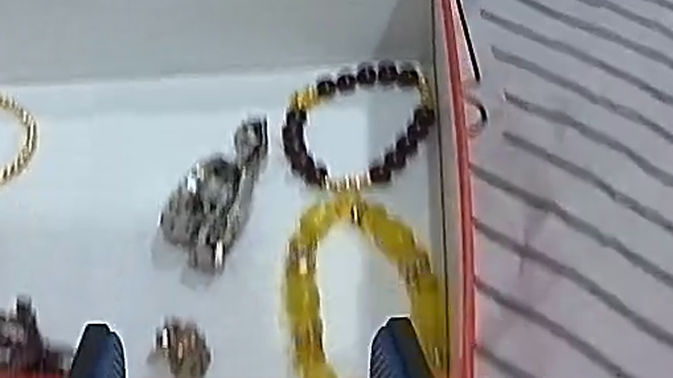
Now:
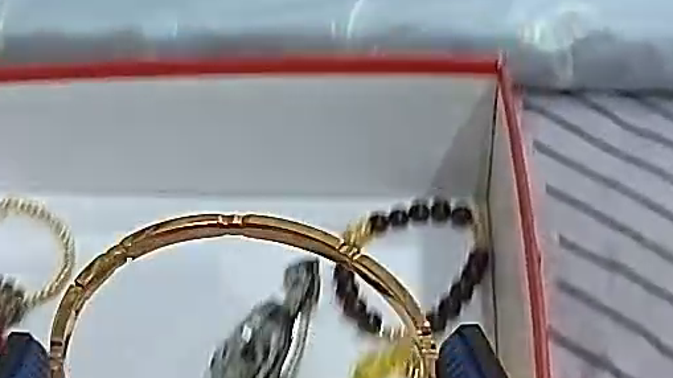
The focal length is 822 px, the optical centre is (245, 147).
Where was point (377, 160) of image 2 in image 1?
[322, 29]
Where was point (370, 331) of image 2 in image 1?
[316, 183]
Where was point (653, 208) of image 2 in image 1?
[600, 66]
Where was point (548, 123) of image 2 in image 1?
out of view
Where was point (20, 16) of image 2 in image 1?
out of view
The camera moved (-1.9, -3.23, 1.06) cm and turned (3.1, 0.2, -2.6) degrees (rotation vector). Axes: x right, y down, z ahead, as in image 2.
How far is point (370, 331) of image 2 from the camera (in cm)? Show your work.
Match in image 1: (316, 183)
Lens distortion: small
Without the rotation = (316, 183) rotated by (-3.1, -0.2, 2.6) degrees = (311, 231)
Shift in y = 231 - 331 = -100 px
Pixels from centre = 231 - 147 = 84 px
Depth = (focal length * move down - pixels from centre * move ahead) / shift = (822 * (-3.23) - 84 * 1.06) / (-100) = (-2655.06 - 89.04) / (-100) = -2744.1 / (-100) = 27.4 cm
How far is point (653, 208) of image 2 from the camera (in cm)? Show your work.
Match in image 1: (600, 66)
Lens distortion: too large to triangulate
Depth ~ 28.7 cm
